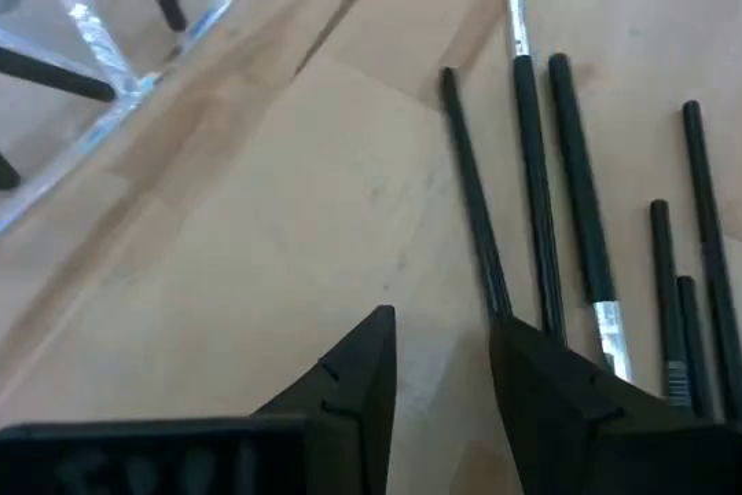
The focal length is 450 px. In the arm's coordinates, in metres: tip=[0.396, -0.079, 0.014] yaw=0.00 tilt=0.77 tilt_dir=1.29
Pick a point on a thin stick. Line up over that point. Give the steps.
Thin stick: pixel (733, 373)
Spot straight below the gripper: (444, 332)
Offset right in the picture ≈ 0.081 m
Offset up in the picture ≈ -0.010 m
Picture right, in the arm's axes = (cos(yaw), sin(yaw)) = (cos(0.00), sin(0.00)) = (1.000, 0.000)
Picture up, in the arm's axes = (-sin(yaw), cos(yaw)) = (0.000, 1.000)
Move = offset right × picture right + offset up × picture up = 0.081 × (1.000, 0.000) + (-0.010) × (0.000, 1.000) = (0.081, -0.010) m
New position = tip + move = (0.396, -0.079) + (0.081, -0.010) = (0.477, -0.089) m
Length of the move = √(0.081² + (-0.010)²) = 0.082 m
Lined up before moving (within 0.02 m)? 0.082 ≥ 0.02, so no
